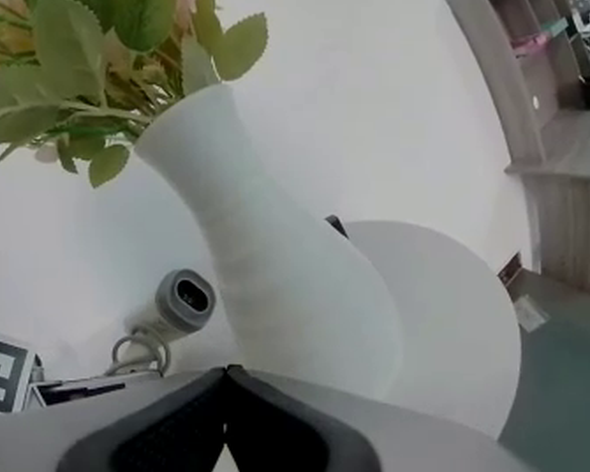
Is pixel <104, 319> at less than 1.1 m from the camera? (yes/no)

Yes.

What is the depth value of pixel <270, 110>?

0.572 m.

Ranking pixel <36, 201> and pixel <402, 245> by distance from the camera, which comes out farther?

Pixel <36, 201>.

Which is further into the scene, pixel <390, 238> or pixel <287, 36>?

Pixel <287, 36>.

